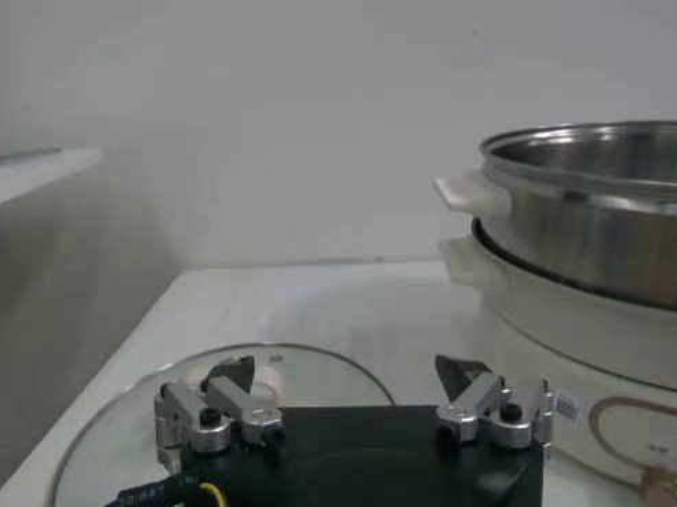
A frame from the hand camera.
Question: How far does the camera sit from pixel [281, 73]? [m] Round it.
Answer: 0.63 meters

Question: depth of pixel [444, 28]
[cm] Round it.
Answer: 60 centimeters

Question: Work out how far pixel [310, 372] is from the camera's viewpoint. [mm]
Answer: 454 millimeters

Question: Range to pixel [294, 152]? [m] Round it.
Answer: 0.67 meters

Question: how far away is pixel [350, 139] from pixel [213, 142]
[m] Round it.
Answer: 0.20 meters

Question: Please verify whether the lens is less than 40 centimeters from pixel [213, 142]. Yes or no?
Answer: no

